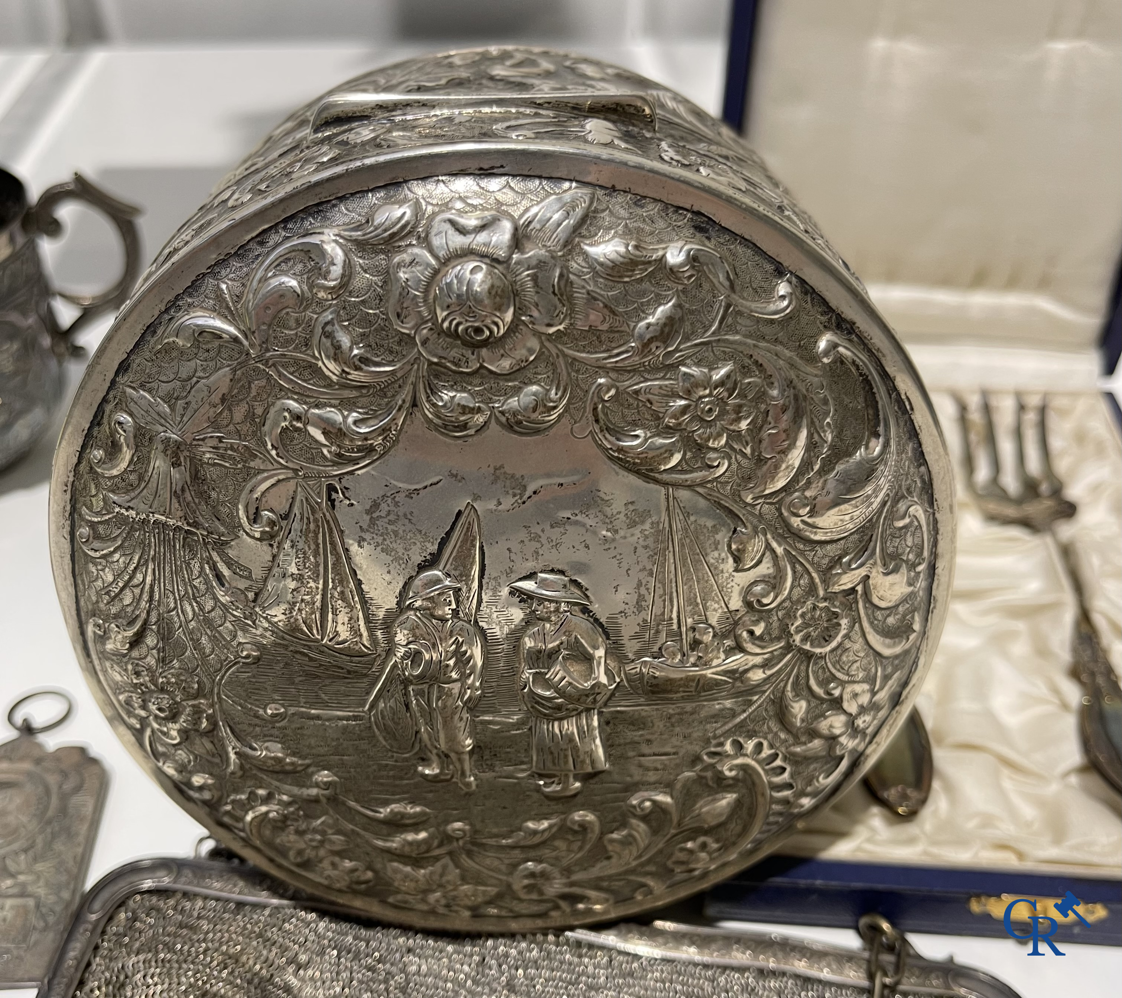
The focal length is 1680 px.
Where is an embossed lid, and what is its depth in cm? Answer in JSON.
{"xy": [503, 500], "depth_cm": 25.8}
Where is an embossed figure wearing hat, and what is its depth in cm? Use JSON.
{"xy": [563, 682], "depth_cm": 26.9}
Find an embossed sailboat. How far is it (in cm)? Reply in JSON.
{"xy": [685, 620], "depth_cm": 26.7}
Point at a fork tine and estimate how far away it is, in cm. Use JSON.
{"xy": [990, 454], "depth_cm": 41.6}
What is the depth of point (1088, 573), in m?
0.379
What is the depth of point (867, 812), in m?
0.322
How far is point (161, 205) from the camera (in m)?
0.501
